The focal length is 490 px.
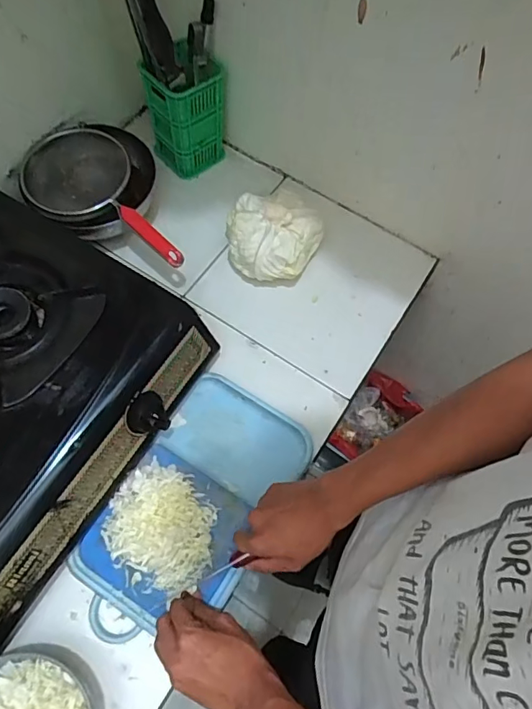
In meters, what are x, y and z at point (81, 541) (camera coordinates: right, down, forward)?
(-0.224, 0.227, 0.600)

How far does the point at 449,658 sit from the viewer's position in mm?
325

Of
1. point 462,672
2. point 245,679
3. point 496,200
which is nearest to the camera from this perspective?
point 462,672

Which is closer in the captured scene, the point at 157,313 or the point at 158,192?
the point at 157,313

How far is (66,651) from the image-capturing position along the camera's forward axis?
0.577 metres

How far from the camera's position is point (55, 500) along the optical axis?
55.0 centimetres

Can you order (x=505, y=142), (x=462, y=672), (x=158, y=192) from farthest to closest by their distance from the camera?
(x=158, y=192) > (x=505, y=142) > (x=462, y=672)

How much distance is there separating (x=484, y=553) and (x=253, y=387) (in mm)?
426

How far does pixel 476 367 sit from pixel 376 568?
2.130 ft

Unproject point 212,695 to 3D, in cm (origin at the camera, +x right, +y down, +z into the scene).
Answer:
(-5.2, 32.8, 47.5)

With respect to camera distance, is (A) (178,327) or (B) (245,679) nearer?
(B) (245,679)

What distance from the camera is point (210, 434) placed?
0.680 m

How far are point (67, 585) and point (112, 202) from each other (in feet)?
1.698

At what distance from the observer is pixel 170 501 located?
0.604 meters

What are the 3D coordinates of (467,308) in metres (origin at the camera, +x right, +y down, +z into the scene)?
(0.365, -0.083, 0.898)

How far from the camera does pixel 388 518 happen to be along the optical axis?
50.7 cm

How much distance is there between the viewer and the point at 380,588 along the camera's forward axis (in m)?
0.442

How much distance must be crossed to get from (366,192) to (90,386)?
536 millimetres

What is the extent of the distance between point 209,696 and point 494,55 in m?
0.729

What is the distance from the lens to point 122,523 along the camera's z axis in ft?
1.967

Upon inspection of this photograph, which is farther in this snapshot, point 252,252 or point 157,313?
point 252,252

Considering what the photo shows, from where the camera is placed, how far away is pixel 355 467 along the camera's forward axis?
48.9 cm

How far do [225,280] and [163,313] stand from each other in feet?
0.604
